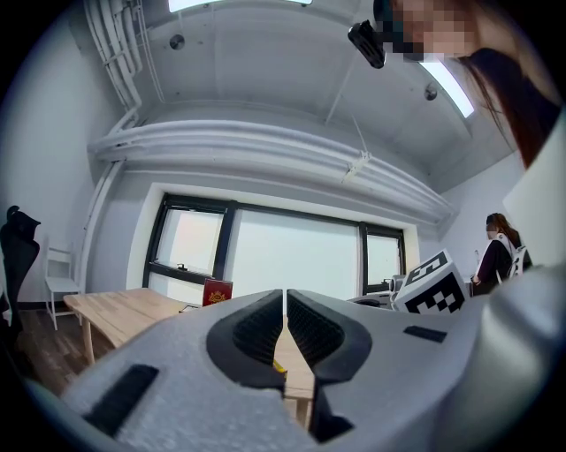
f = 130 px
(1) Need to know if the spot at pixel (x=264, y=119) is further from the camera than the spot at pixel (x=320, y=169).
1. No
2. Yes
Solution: 2
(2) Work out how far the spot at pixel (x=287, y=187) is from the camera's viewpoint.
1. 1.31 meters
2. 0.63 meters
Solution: 1
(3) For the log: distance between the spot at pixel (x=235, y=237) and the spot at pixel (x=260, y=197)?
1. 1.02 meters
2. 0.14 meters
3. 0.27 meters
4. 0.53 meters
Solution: 4
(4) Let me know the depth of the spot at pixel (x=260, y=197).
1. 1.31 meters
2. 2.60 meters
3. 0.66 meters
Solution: 1
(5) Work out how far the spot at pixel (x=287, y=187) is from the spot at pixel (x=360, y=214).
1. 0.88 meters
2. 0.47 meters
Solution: 1
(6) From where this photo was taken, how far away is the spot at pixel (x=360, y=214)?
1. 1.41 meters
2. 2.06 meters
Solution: 1
